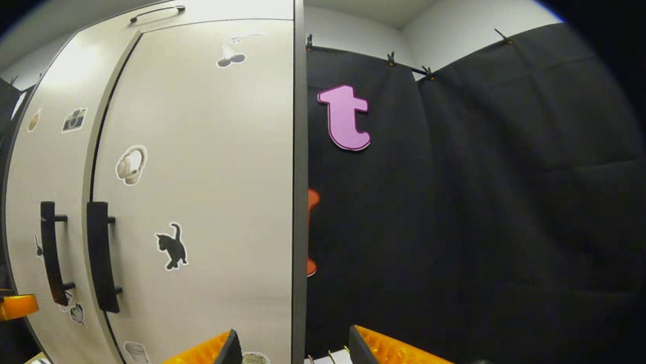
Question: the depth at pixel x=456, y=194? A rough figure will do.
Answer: roughly 780 mm

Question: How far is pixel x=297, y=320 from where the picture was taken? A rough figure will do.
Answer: roughly 231 mm

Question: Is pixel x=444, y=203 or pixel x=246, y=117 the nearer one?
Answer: pixel x=246, y=117

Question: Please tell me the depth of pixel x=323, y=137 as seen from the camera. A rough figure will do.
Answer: roughly 666 mm

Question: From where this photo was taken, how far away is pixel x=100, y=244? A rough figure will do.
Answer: roughly 161 mm

